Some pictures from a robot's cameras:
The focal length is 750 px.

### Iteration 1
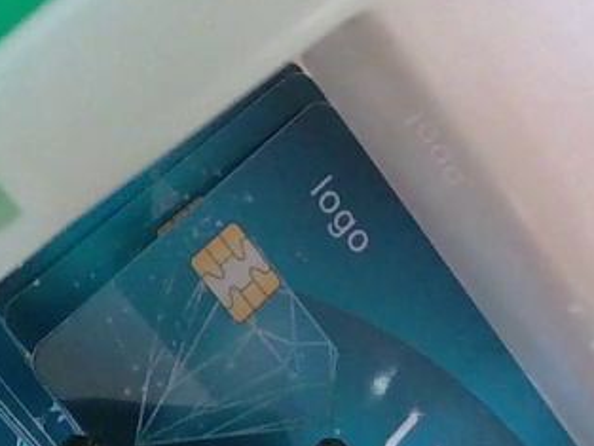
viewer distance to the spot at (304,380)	0.097 m
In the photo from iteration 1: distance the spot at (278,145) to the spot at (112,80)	0.053 m

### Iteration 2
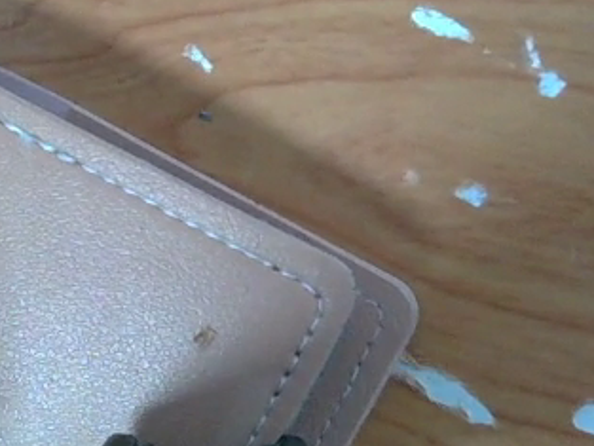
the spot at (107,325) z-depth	0.093 m
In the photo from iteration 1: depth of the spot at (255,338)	0.095 m

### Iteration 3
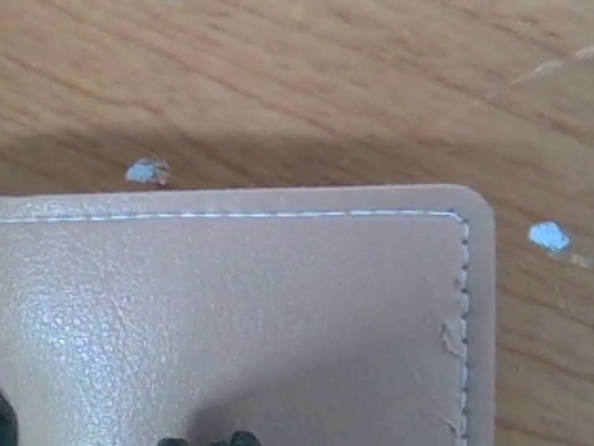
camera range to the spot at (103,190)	0.111 m
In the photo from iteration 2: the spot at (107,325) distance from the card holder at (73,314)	0.005 m
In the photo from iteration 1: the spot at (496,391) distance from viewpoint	0.100 m
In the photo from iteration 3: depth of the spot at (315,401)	0.095 m
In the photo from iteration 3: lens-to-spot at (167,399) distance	0.099 m
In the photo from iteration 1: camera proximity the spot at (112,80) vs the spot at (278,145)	the spot at (112,80)
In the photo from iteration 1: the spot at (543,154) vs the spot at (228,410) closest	the spot at (543,154)
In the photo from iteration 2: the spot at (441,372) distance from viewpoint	0.098 m
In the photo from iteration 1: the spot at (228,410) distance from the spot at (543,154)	0.064 m
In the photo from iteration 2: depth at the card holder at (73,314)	0.094 m
